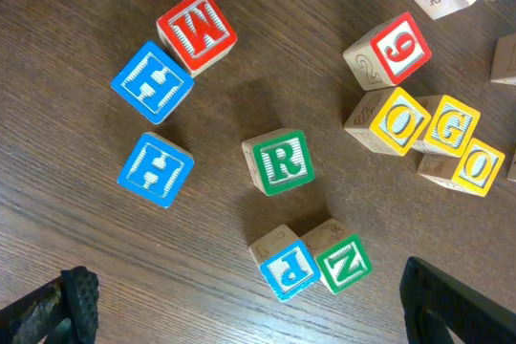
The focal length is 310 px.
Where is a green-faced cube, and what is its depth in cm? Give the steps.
Pixel: (335, 247)
Edges: (322, 223), (352, 283)
Apparent size = sqrt((352 - 322)^2 + (283 - 223)^2) = 67 px
Real size ≈ 4.1 cm
Depth = focal length * real size / apparent size = 310 * 4.1 / 67 = 19.0 cm
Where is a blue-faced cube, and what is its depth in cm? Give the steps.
Pixel: (153, 82)
Edges: (129, 62), (177, 104)
Apparent size = sqrt((177 - 129)^2 + (104 - 62)^2) = 64 px
Real size ≈ 3.0 cm
Depth = focal length * real size / apparent size = 310 * 3.0 / 64 = 14.5 cm
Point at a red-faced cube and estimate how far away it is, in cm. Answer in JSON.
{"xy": [388, 53], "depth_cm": 17.4}
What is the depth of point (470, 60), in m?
0.22
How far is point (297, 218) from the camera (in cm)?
21.2
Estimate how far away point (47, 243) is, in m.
0.18
